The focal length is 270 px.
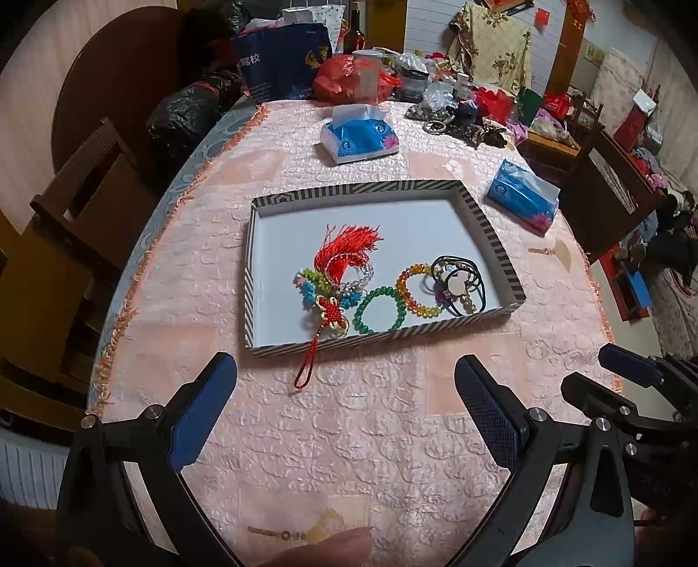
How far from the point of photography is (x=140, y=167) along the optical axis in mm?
635

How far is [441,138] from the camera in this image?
21.14 inches

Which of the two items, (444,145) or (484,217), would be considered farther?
(444,145)

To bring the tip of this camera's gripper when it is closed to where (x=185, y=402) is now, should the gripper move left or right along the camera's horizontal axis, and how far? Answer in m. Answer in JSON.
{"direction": "left", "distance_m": 0.054}

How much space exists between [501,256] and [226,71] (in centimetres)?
121.2

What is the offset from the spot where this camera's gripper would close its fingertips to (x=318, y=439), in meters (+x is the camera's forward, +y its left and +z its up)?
(0.108, 0.027, -0.119)

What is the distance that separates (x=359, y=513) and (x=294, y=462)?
8.5cm

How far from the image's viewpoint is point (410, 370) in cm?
27.4

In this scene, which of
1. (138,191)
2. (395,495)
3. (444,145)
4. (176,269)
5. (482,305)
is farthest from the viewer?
(138,191)

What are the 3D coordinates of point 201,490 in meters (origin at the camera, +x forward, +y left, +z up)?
(0.197, 0.156, -0.222)

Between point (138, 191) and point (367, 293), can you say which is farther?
point (138, 191)

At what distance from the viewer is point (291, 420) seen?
0.248 meters

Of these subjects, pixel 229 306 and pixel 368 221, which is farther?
pixel 368 221

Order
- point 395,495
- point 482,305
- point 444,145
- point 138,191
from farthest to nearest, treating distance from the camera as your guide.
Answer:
point 138,191 > point 444,145 > point 482,305 > point 395,495

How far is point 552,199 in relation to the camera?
0.342 meters

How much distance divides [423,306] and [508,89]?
308.7 centimetres

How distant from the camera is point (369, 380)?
0.271 meters

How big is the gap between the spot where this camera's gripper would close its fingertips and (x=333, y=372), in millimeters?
155

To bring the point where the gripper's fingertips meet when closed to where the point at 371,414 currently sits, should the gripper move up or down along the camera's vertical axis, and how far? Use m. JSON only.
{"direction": "down", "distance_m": 0.096}

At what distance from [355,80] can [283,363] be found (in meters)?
0.673

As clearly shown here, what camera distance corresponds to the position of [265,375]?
27.2 cm

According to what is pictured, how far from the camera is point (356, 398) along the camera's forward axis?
26.0cm

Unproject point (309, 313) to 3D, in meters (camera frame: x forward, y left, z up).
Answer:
(0.308, 0.041, -0.032)

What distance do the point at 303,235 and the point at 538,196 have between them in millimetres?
402

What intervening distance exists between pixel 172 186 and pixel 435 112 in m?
0.648

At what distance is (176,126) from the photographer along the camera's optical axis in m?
0.569

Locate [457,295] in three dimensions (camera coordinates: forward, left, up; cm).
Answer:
(31.0, -13.7, -1.1)
